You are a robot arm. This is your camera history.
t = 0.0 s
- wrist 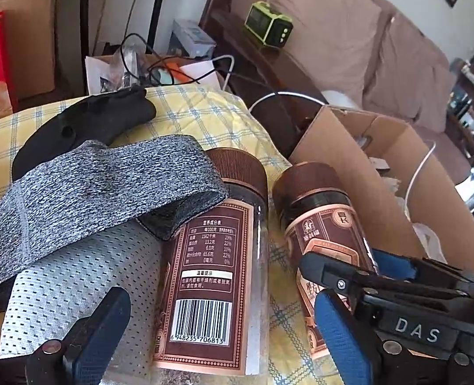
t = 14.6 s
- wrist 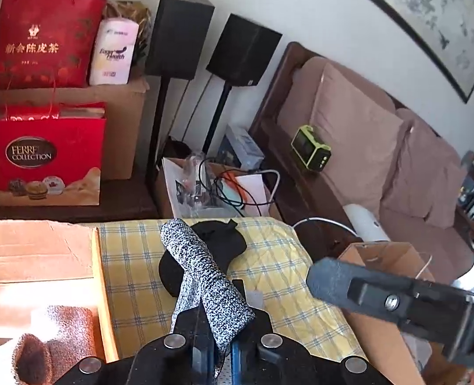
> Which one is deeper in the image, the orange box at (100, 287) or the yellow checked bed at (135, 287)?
The yellow checked bed
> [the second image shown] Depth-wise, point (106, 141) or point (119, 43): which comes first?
Point (119, 43)
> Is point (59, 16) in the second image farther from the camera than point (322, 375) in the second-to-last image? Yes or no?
Yes
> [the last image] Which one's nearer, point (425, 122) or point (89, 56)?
Point (89, 56)
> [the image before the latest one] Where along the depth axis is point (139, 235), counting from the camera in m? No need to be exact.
0.14 meters
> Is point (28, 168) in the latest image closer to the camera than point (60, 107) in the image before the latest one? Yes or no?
No
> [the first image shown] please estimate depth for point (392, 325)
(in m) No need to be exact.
0.09 meters
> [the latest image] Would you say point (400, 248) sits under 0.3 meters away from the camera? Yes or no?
No
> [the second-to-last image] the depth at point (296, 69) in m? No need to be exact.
0.57 meters
